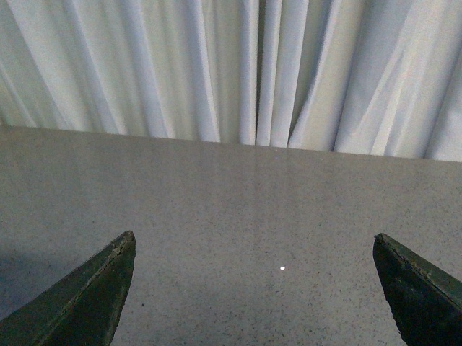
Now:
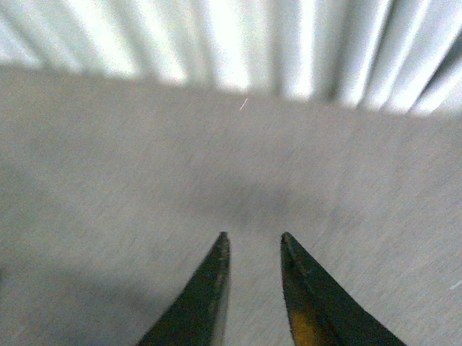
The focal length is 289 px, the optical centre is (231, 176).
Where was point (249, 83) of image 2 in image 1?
[175, 132]
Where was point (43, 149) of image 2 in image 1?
out of view
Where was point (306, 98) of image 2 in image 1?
[216, 142]
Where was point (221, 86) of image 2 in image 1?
[153, 135]
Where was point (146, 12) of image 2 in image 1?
[101, 77]
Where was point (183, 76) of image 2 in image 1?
[125, 128]
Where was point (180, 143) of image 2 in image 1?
[114, 166]
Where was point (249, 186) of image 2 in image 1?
[165, 188]
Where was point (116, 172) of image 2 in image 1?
[55, 183]
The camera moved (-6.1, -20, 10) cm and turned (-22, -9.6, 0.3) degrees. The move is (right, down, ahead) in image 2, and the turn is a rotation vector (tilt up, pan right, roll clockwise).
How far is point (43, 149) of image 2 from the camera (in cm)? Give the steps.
Same point in image 1: out of view, so can't triangulate
Depth ≈ 53.8 cm
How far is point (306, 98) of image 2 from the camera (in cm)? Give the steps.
Same point in image 1: (216, 142)
Lens distortion: small
With the camera's turn undone = (216, 142) rotated by (22, 9.6, -0.3) degrees = (266, 17)
Shift in y = 17 − 98 = -81 px
Pixels from centre = 17 − 176 = -159 px
Depth = (focal length × move down − pixels from centre × move ahead) / shift = (289 × (-20) − (-159) × 10) / (-81) = (-5780 − (-1590)) / (-81) = -4190 / (-81) = 51.7 cm
